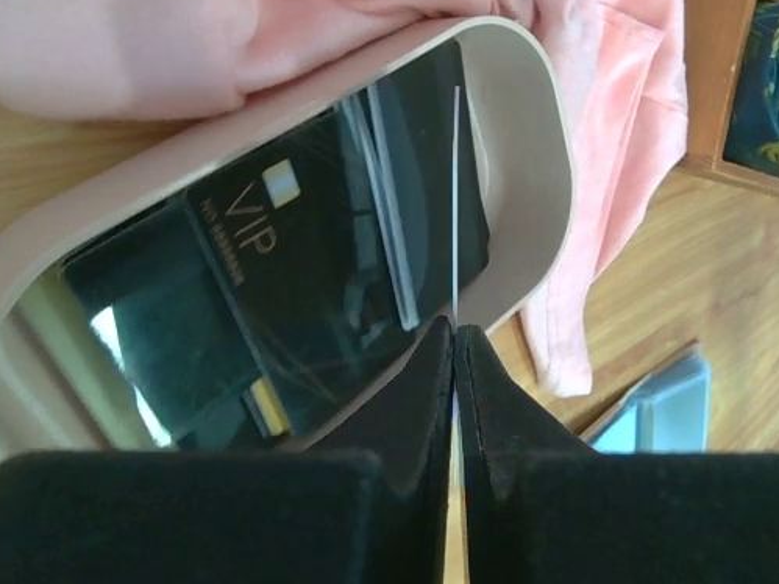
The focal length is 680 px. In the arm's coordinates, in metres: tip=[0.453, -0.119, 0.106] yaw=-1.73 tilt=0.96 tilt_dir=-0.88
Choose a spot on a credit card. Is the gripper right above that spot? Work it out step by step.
Credit card: pixel (456, 206)
Going straight down, the gripper lands at: (305, 269)
Error right in the picture ~ 0.068 m
Error up in the picture ~ 0.010 m
Picture right, in the arm's axes = (cos(yaw), sin(yaw)) = (cos(-1.73), sin(-1.73)) = (-0.159, -0.987)
Picture up, in the arm's axes = (-sin(yaw), cos(yaw)) = (0.987, -0.159)
Move = error right * picture right + error up * picture up = 0.068 * (-0.159, -0.987) + 0.010 * (0.987, -0.159) = (-0.001, -0.069) m
Goal = tip + move = (0.453, -0.119) + (-0.001, -0.069) = (0.452, -0.188) m
Length of the move = sqrt((-0.001)**2 + (-0.069)**2) = 0.069 m
Lined up (within 0.02 m)? 0.069 >= 0.02, so no
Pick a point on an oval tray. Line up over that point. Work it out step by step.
Oval tray: pixel (542, 142)
Going straight down, the gripper lands at: (305, 269)
Error right in the picture ~ 0.095 m
Error up in the picture ~ 0.033 m
Picture right, in the arm's axes = (cos(yaw), sin(yaw)) = (cos(-1.73), sin(-1.73)) = (-0.159, -0.987)
Picture up, in the arm's axes = (-sin(yaw), cos(yaw)) = (0.987, -0.159)
Move = error right * picture right + error up * picture up = 0.095 * (-0.159, -0.987) + 0.033 * (0.987, -0.159) = (0.017, -0.099) m
Goal = tip + move = (0.453, -0.119) + (0.017, -0.099) = (0.470, -0.218) m
Length of the move = sqrt(0.017**2 + (-0.099)**2) = 0.100 m
Lined up already (within 0.02 m)? 0.100 >= 0.02, so no
